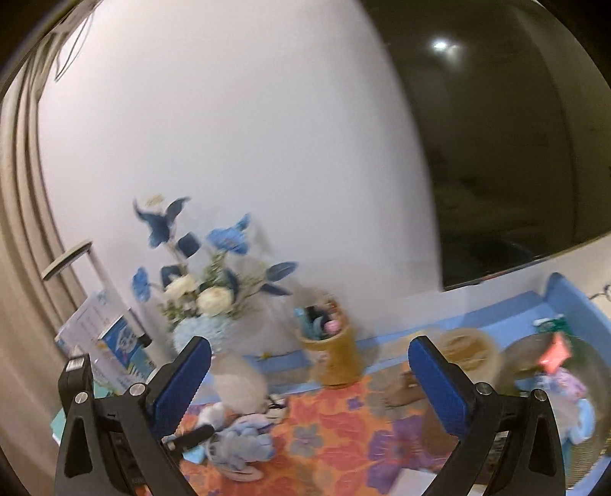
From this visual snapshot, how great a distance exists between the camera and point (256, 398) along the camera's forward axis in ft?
1.212

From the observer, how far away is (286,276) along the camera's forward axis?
0.450m

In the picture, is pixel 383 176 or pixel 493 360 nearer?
pixel 493 360

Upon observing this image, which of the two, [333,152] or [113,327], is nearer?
[333,152]

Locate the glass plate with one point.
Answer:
(595,450)

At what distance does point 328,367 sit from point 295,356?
162 mm

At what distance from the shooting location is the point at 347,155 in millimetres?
340

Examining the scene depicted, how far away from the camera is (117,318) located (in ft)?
1.722

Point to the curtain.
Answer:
(23,229)

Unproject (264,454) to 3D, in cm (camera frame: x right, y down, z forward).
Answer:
(-6.7, 28.6, 27.5)

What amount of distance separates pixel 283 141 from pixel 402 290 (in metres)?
0.347

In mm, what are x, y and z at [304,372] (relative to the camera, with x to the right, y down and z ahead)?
(-9, 221, 467)

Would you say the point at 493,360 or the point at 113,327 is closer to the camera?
the point at 493,360

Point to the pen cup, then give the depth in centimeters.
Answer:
(332, 351), 36.4 centimeters

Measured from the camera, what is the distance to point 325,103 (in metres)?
0.304

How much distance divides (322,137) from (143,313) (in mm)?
660

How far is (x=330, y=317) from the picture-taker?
38.8 centimetres

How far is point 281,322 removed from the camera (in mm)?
507

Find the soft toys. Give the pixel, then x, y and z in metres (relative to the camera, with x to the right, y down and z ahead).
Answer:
(241, 438), at (-0.109, 0.278, 0.301)

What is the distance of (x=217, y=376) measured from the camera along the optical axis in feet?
1.171

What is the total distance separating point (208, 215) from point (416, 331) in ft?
1.605
